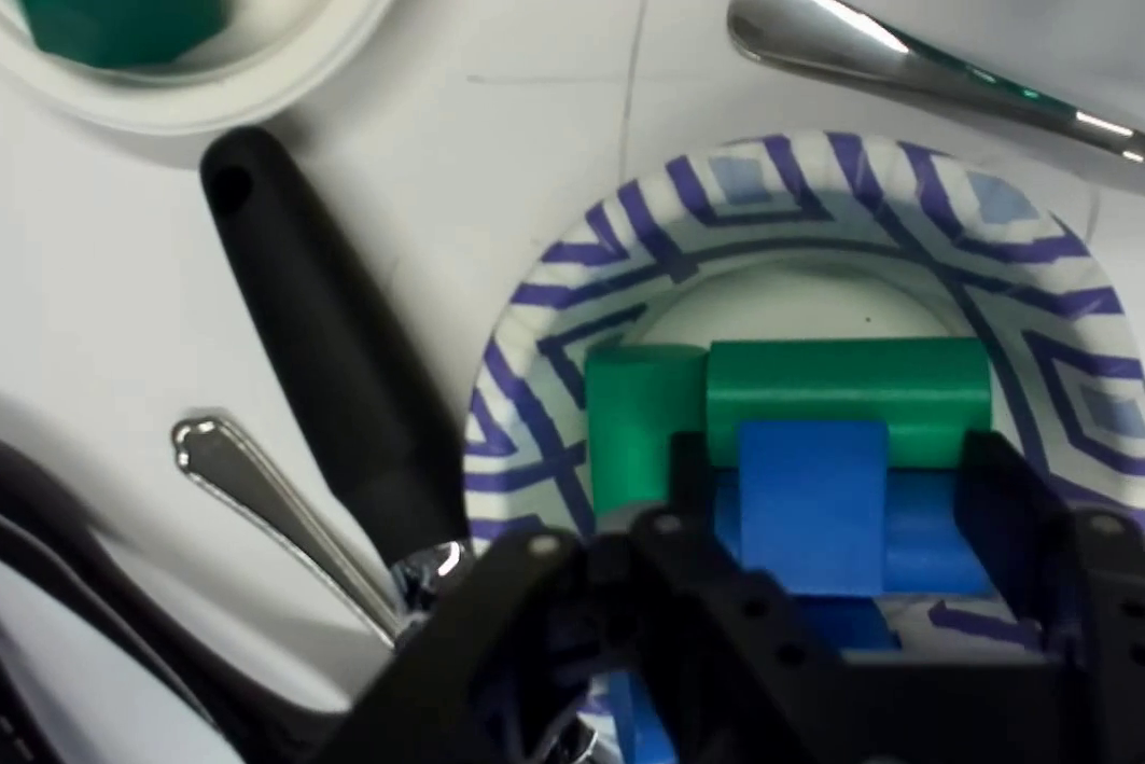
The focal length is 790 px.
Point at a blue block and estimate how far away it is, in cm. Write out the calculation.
Pixel: (811, 461)
Opposite edges: (813, 421), (813, 595)
Apparent span = 595 - 421 = 174 px
Actual span ~ 3.3 cm
Depth = focal length * actual span / apparent span = 790 * 3.3 / 174 = 15.0 cm
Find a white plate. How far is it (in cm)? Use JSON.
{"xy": [284, 44], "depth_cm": 18.8}
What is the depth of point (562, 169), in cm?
19.6
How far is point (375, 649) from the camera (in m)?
0.232
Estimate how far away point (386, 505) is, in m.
0.184
